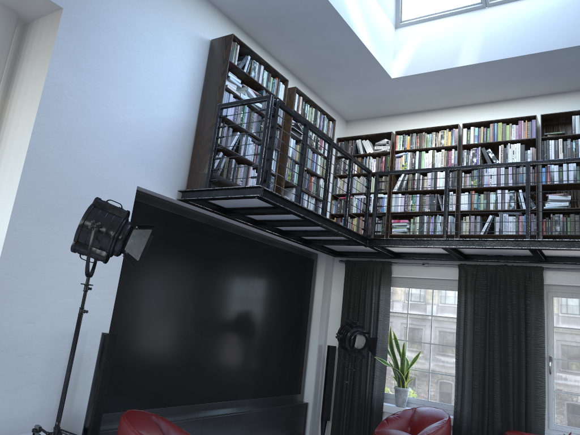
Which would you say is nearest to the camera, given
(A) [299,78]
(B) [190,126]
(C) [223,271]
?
(B) [190,126]

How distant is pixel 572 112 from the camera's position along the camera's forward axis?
5.75 metres

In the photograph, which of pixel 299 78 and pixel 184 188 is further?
pixel 299 78

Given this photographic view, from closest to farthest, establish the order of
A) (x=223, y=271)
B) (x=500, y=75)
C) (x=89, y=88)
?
(x=89, y=88) < (x=223, y=271) < (x=500, y=75)

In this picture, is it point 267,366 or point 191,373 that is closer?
point 191,373

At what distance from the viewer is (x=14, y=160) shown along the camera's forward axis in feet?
11.6

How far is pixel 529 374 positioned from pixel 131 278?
4.32 meters

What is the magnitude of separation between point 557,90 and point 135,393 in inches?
226

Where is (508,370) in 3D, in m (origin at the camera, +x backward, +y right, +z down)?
(-5.52, 2.41, 1.90)

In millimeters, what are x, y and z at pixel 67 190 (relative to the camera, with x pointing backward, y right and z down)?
(-3723, -1653, -50)

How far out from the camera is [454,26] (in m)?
5.97

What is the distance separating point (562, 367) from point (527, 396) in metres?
0.51

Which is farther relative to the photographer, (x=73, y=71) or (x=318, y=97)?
(x=318, y=97)

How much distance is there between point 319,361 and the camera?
22.1 feet

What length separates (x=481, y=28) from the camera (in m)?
5.78

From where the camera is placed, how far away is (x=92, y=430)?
3567 millimetres

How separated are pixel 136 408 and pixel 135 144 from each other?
89.3 inches

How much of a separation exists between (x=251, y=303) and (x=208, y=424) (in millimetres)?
1339

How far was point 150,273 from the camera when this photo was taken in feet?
14.8

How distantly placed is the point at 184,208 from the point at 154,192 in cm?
51

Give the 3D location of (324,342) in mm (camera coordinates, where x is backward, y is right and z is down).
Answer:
(-6854, 468, 1988)

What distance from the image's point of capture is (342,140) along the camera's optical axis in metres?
7.42

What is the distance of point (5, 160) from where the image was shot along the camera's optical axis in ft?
11.8
